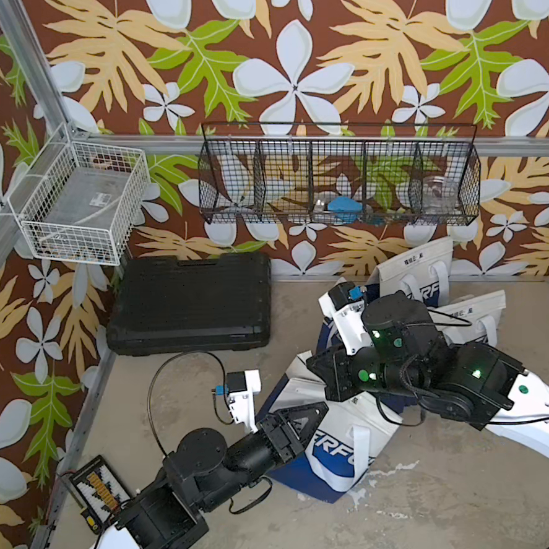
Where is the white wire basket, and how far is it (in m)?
(86, 213), 0.848 m
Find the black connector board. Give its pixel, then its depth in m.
(100, 491), 0.853 m
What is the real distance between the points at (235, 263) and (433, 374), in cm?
78.8
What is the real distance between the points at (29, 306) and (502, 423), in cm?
83.4
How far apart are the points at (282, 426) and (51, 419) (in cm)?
58.6
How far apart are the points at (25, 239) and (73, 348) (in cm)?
29.8
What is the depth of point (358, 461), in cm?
70.9
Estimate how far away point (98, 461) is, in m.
0.90
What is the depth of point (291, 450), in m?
0.60
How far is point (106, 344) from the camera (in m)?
1.04
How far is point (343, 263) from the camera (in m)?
1.25
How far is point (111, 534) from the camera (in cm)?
52.0
